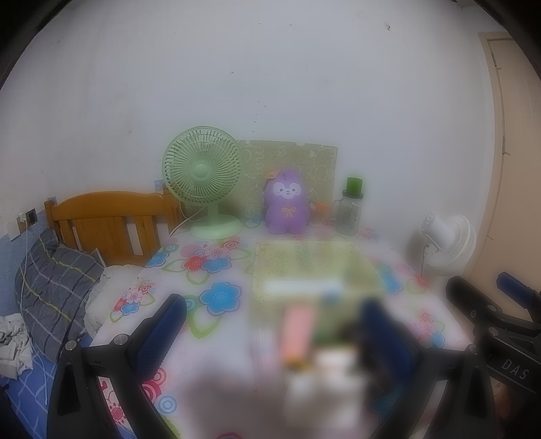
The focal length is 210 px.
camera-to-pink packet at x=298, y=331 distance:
25.4 centimeters
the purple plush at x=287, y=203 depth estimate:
64.3 centimeters
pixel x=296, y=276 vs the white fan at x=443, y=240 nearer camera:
pixel x=296, y=276
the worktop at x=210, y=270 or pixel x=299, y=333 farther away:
the worktop at x=210, y=270
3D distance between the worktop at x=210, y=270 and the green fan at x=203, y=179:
22.5 centimeters
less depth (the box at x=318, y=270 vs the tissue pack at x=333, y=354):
the tissue pack
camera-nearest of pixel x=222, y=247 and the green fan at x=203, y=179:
the green fan at x=203, y=179
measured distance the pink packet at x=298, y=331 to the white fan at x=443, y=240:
79.4 centimeters
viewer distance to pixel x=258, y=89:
58.6 centimeters
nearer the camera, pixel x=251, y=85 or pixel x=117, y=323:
pixel x=117, y=323
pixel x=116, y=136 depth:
59.6 centimeters
